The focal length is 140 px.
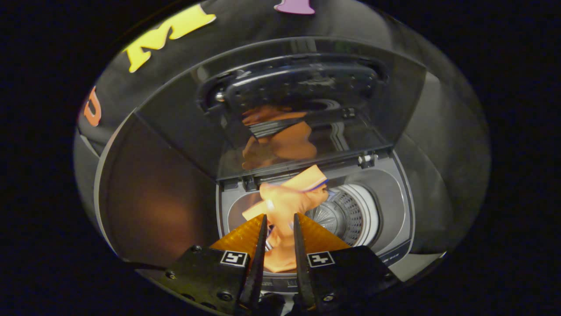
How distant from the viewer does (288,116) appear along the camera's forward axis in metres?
0.152

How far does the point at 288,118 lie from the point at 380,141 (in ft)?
0.616

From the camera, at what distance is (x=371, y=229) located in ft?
0.715

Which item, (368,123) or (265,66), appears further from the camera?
(368,123)

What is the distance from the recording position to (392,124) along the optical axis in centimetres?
18.2

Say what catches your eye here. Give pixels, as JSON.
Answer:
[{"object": "drum", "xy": [346, 215]}, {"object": "lid", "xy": [280, 105]}]

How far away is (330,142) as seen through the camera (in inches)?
8.13

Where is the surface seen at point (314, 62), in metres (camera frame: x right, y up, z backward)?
(0.028, 0.103, -0.096)

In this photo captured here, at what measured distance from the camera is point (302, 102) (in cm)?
13.8

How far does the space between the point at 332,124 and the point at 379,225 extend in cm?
24.3

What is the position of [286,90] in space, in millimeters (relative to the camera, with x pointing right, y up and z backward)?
(2, 77, -121)

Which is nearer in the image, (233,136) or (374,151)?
(233,136)

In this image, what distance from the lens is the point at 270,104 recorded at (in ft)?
0.440

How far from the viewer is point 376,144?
22.5cm

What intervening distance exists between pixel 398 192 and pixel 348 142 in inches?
5.92

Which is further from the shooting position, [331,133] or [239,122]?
[331,133]

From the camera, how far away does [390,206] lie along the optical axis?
200 millimetres

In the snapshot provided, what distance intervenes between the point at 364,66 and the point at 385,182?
23.8 centimetres
